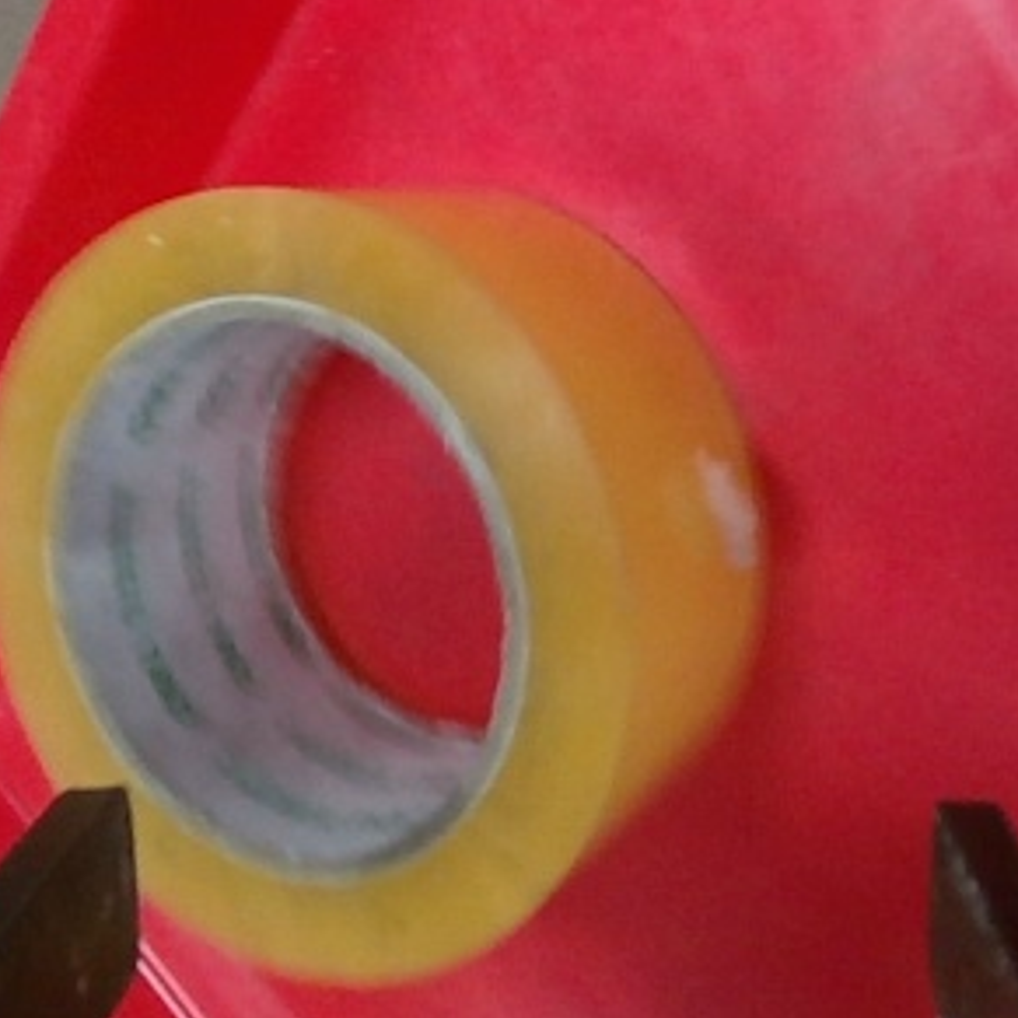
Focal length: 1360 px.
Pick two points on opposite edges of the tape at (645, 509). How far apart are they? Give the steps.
Physical size: about 11.1 cm
Edge pixels: (74, 261), (625, 813)
Size in pixels = sqrt((625 - 74)^2 + (813 - 261)^2) = 780 px
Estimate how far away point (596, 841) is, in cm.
17.8
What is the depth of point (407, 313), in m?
0.167
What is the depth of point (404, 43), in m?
0.229
